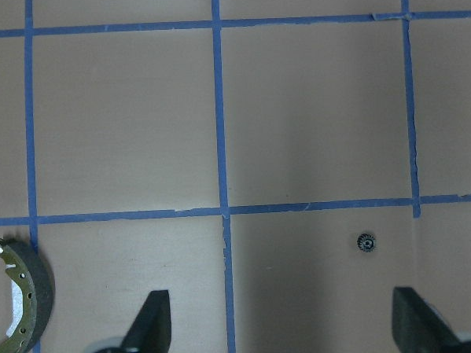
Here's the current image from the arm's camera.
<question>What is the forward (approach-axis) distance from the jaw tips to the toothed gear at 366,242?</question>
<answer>0.294 m.</answer>
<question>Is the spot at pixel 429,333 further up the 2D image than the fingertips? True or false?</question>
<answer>False.</answer>
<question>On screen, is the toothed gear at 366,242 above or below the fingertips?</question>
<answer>Above.</answer>
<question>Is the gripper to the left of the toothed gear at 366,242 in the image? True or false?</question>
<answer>True.</answer>
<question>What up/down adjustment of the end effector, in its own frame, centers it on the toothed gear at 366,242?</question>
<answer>0.073 m down.</answer>
